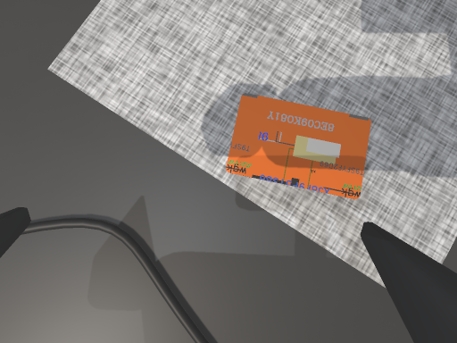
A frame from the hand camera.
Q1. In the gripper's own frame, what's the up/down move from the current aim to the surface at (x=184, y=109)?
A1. 0.4 inches up

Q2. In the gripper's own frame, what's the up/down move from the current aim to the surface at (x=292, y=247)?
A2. 2.5 inches down

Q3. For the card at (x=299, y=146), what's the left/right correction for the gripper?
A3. 2.1 inches right

